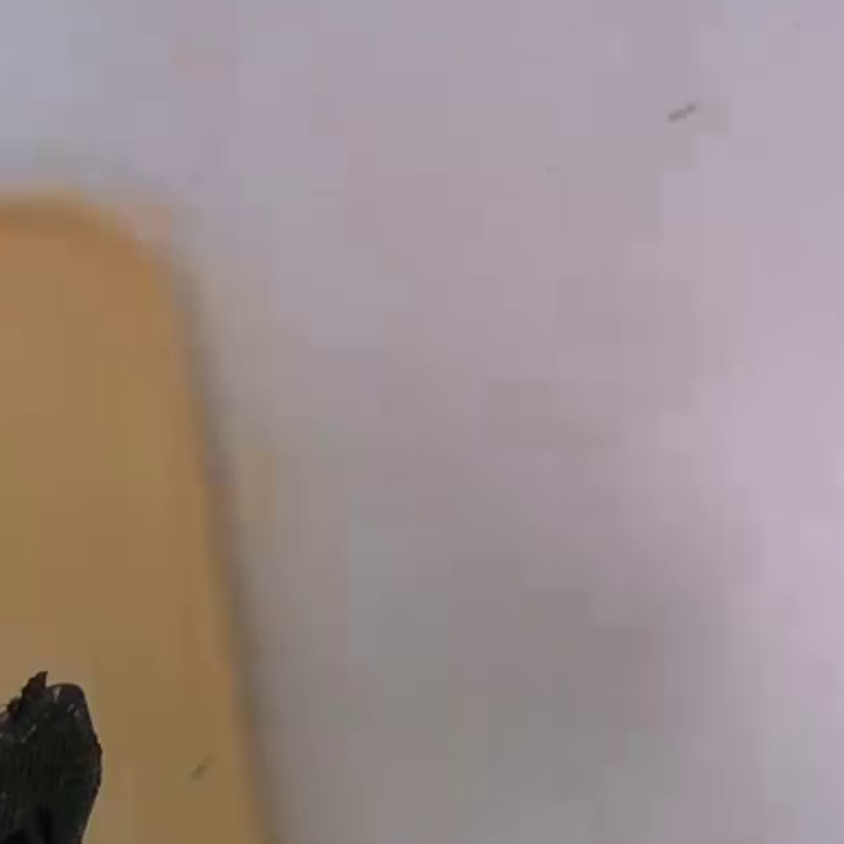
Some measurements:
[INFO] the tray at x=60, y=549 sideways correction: Left: 9.9 cm
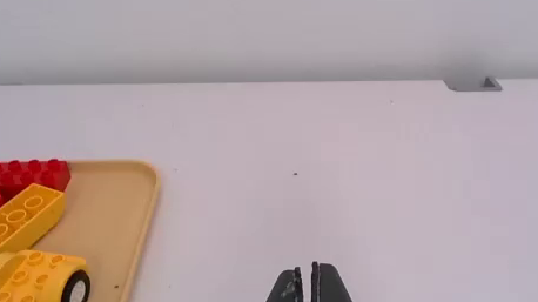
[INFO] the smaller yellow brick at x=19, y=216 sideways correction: Left: 20.1 cm
